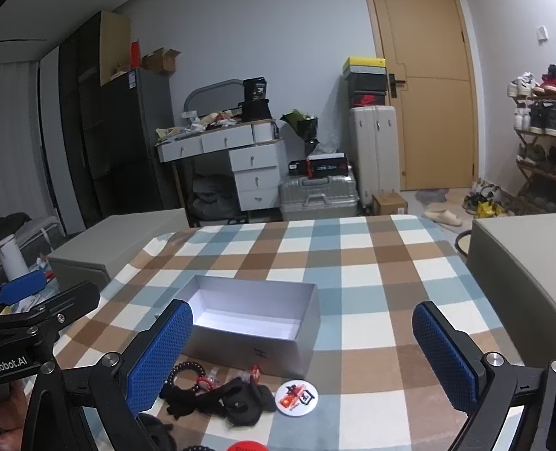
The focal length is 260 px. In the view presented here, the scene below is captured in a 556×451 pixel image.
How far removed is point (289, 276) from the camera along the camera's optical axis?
44.4cm

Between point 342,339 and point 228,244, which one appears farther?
point 228,244

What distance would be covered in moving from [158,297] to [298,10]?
7.644ft

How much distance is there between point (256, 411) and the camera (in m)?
0.20

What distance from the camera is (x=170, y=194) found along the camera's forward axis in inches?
83.55

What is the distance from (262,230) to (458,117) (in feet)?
7.04

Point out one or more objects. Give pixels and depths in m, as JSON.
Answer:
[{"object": "white round badge", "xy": [296, 397], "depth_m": 0.219}]

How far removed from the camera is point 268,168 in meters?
1.81

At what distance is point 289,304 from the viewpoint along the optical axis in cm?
32.9

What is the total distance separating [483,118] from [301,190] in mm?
1819

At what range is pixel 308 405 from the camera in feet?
0.69

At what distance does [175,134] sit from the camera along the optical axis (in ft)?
6.10

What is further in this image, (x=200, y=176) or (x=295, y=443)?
(x=200, y=176)

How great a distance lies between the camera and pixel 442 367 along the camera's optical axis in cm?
6.9

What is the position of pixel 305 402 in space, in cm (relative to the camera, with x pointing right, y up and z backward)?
(2.2, -17.2, -21.3)

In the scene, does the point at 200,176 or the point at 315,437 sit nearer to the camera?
the point at 315,437

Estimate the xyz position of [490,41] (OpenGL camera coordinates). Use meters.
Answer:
(1.658, 1.511, -1.184)

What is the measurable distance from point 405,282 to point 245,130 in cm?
158.8
